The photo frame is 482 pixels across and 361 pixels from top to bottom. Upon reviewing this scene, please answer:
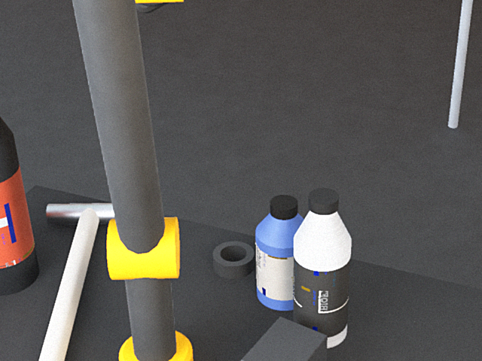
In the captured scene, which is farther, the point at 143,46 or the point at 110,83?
the point at 143,46

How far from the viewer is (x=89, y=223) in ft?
3.61

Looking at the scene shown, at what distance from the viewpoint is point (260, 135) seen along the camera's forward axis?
2677mm

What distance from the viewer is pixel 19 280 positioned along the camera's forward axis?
1021mm

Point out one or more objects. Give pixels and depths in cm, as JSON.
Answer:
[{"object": "hammer", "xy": [73, 270], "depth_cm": 101.9}]

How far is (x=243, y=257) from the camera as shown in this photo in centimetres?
106.5

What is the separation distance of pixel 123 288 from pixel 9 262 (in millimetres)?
134

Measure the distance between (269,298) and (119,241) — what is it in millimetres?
250

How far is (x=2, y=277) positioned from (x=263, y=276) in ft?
0.99

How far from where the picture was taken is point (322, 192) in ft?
2.86

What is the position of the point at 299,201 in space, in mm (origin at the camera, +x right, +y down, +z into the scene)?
(157, 58, 2370)

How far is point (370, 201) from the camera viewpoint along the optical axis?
2361 mm

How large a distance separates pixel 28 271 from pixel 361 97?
1988mm

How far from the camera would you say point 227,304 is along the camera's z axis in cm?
99.9

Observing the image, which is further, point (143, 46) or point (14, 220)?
point (143, 46)

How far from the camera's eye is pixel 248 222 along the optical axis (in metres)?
2.30

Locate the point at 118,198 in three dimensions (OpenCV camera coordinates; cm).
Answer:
(-10.3, 1.5, 74.2)

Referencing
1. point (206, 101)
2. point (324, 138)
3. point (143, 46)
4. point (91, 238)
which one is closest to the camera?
point (91, 238)
